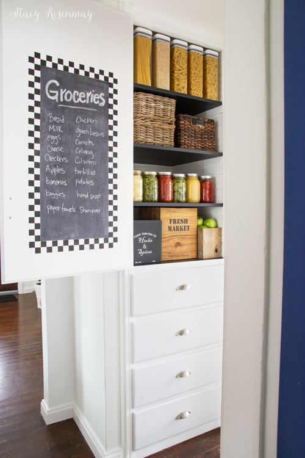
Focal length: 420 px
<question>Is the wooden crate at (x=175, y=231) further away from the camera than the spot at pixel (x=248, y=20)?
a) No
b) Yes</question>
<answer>b)</answer>
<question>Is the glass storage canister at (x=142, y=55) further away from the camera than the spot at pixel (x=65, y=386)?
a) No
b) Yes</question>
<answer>a)</answer>
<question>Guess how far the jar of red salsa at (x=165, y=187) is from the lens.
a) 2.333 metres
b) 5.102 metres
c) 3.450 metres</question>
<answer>a)</answer>
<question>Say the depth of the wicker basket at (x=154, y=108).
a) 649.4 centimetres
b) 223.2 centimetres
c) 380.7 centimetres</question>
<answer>b)</answer>
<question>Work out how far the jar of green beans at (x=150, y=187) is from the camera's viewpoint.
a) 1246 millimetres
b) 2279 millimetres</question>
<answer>b)</answer>
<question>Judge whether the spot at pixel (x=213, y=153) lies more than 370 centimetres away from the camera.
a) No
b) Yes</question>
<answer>a)</answer>
